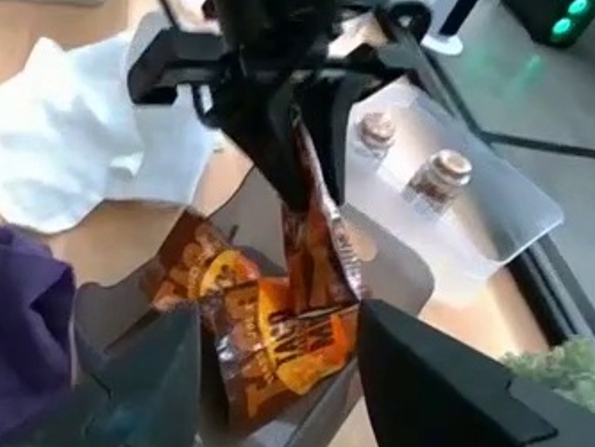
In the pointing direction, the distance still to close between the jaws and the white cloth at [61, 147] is 341 millimeters.
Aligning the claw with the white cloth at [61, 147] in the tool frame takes 128 millimeters to the left and 38 millimeters down.
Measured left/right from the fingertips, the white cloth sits 128 millimeters to the left.
